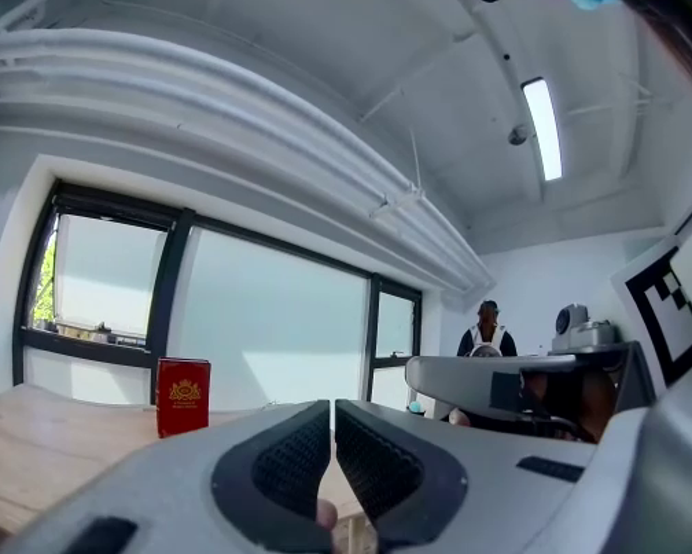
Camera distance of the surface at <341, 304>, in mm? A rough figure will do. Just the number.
1843

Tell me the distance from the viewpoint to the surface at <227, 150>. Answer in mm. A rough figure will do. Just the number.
936

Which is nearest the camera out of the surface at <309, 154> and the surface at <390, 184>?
surface at <309, 154>

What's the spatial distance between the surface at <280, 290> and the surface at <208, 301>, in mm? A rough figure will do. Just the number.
520

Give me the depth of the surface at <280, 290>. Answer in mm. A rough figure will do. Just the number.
1482

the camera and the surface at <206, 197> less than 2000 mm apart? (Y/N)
Y.

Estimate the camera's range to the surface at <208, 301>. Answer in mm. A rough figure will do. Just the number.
1129

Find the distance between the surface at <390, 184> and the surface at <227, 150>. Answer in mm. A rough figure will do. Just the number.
922

